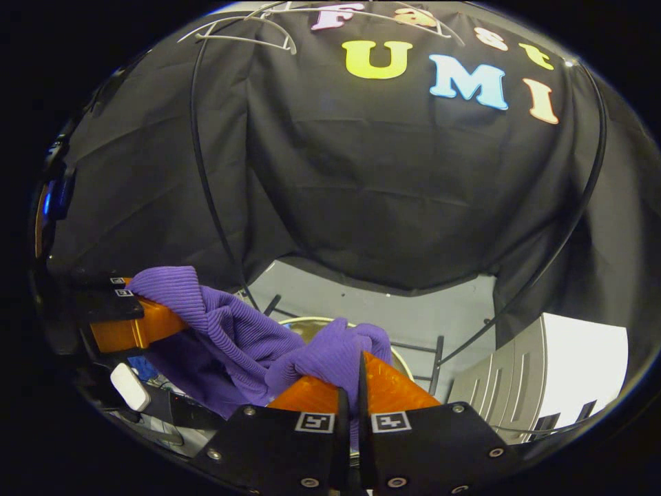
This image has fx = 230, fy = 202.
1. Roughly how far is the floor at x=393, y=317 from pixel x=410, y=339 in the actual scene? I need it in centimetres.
17 cm.
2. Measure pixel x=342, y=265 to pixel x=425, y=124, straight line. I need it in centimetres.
91 cm.
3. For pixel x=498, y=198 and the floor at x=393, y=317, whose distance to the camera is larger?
The floor at x=393, y=317.
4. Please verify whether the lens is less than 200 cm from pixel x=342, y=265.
Yes.
